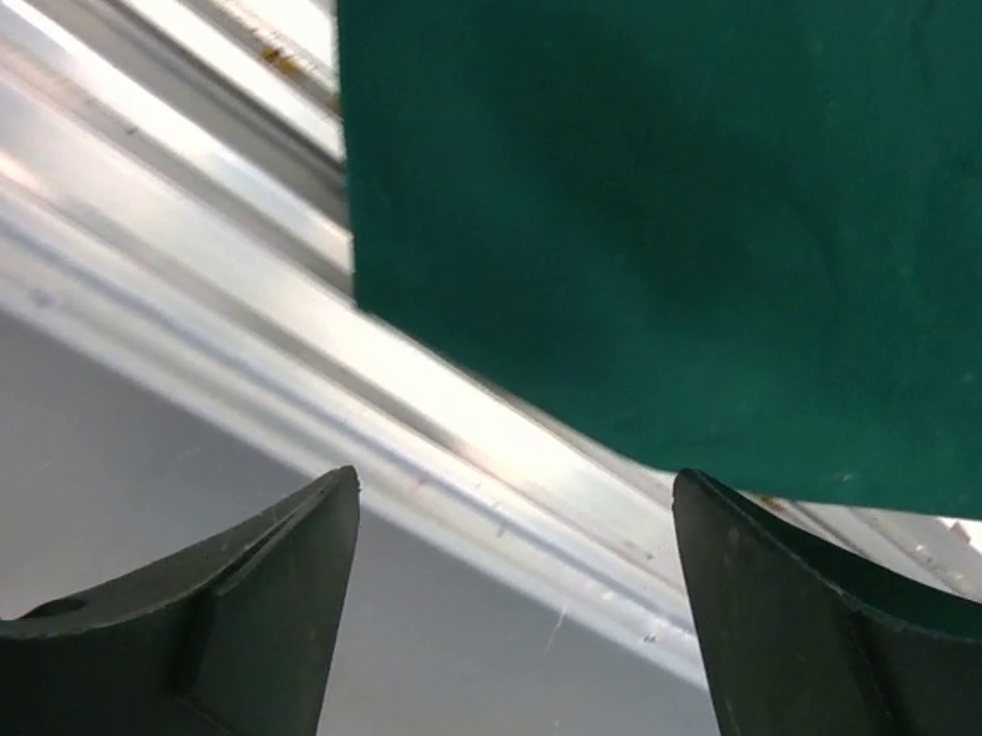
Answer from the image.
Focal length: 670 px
how much to nudge the hand left or right for the green cloth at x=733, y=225
Answer in cm.
Answer: right 5.2
Camera-to-green cloth range, in cm?
Answer: 15.8
